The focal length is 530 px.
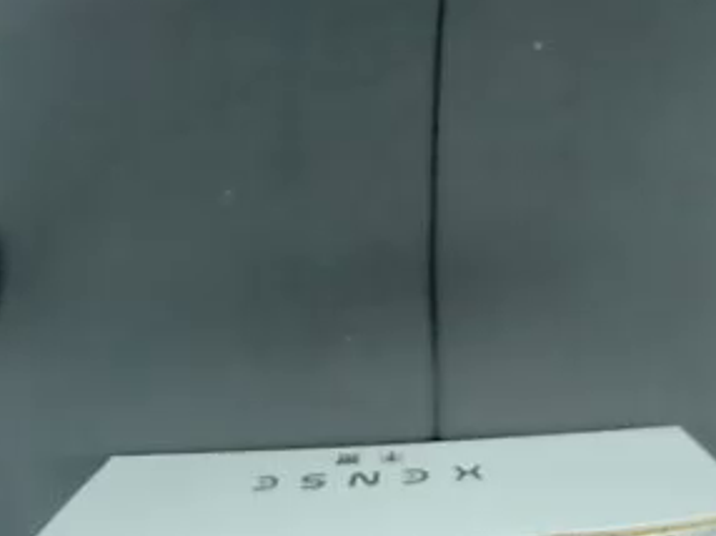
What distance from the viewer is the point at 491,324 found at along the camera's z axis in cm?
27.5

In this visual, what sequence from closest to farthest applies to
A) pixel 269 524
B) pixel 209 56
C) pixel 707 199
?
pixel 269 524, pixel 707 199, pixel 209 56

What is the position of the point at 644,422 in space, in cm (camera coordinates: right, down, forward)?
(16.7, 8.8, 26.8)

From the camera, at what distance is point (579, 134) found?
0.259m

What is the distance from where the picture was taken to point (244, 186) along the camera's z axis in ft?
0.938

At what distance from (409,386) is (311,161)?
13.3 centimetres

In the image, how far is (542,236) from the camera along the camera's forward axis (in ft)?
0.876

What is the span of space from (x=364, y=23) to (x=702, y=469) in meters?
0.297

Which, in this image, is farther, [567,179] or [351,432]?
[351,432]

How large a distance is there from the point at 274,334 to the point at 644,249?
0.687 ft

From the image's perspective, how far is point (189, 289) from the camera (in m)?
0.297

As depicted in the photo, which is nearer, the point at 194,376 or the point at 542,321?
the point at 542,321

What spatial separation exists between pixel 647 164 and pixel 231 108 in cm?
22.7

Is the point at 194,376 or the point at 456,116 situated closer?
the point at 456,116

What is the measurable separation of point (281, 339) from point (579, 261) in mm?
167

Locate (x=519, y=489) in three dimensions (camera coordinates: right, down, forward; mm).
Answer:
(74, 104, 225)

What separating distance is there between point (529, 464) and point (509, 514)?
0.048 metres

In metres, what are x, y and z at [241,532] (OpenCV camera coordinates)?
(-0.060, 0.116, 0.220)

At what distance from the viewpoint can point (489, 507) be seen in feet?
0.703

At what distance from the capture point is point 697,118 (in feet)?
0.812

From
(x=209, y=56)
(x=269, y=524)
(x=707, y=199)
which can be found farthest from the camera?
(x=209, y=56)

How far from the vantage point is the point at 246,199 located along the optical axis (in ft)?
0.939

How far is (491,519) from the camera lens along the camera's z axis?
8.03 inches
